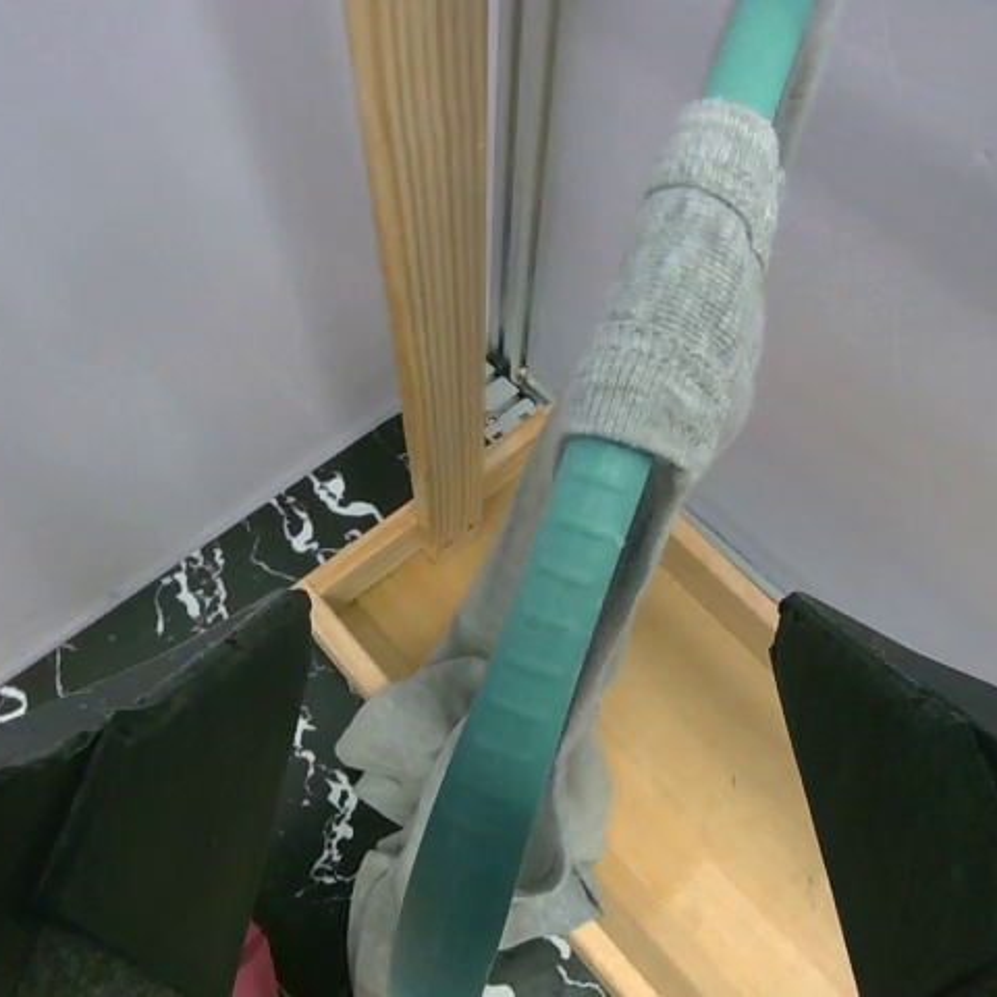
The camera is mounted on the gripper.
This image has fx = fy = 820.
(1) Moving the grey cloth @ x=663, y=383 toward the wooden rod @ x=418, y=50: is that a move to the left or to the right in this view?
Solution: left
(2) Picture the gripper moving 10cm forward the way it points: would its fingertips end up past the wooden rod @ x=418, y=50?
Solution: no
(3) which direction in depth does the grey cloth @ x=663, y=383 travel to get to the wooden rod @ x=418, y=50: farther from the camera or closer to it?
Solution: farther
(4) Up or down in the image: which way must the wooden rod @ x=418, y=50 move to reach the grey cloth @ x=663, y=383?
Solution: down
